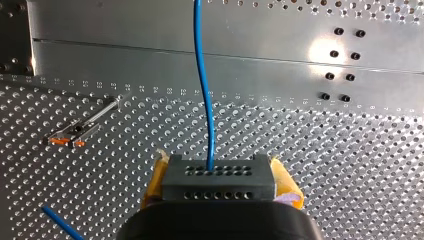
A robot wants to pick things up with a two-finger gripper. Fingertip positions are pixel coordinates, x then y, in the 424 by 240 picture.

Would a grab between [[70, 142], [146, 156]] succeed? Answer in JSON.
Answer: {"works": false, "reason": "slips"}

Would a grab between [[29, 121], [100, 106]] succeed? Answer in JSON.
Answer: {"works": false, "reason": "slips"}

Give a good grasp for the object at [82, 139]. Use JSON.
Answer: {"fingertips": [[34, 126], [113, 138]]}

